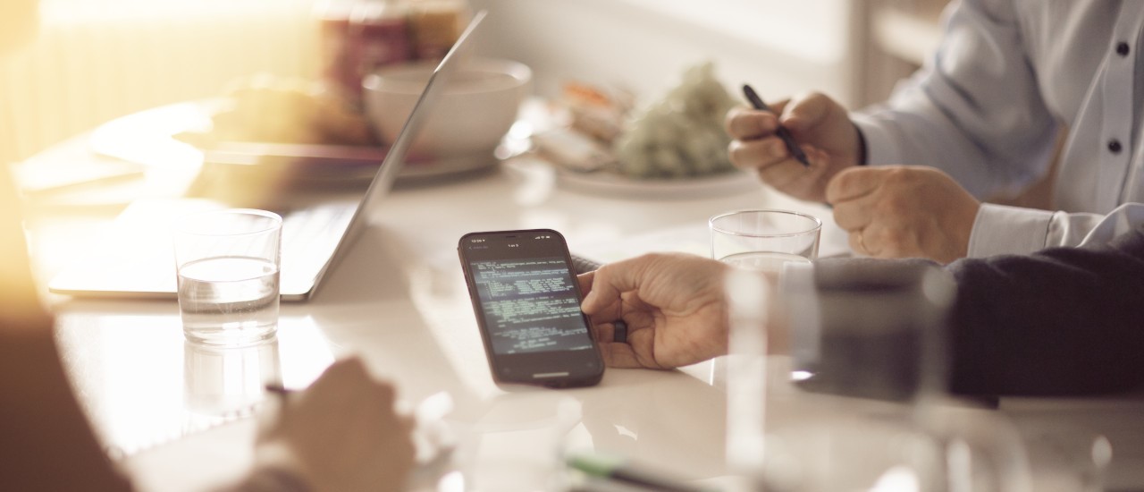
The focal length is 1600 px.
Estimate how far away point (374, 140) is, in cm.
159.1
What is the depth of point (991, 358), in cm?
103.8
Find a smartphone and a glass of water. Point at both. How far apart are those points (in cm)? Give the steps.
Smartphone: pixel (530, 308), depth ≈ 109.8 cm
Glass of water: pixel (229, 275), depth ≈ 114.2 cm
Gap in the image plane ≈ 21.6 cm
Depth gap = 114.2 - 109.8 = 4.4 cm
Distance = sqrt(gap in the image plane^2 + depth gap^2) = sqrt(21.6^2 + 4.4^2) = 22.0 cm
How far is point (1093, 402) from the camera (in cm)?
104.7
